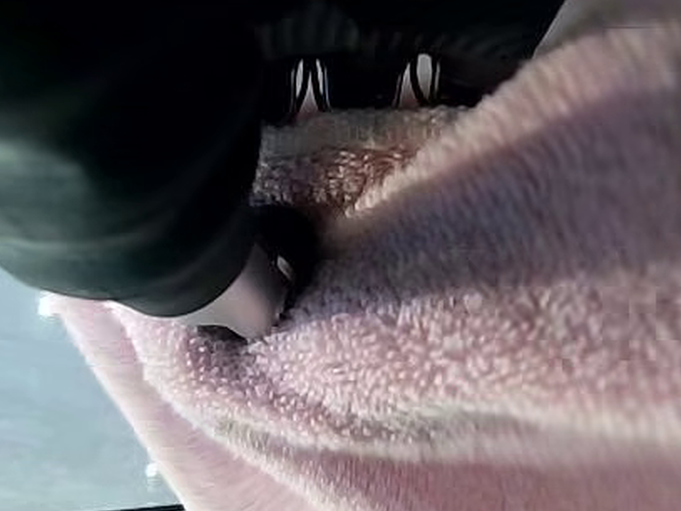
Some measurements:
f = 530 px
> Could you check which is nearer to the camera, the spot at pixel (484, 369) or the spot at pixel (206, 490)?
the spot at pixel (484, 369)
> What's the distance from my viewpoint to the spot at pixel (579, 198)?
roughly 98 millimetres
> distance the spot at pixel (308, 12) and the spot at pixel (206, 490)
roughly 101 millimetres
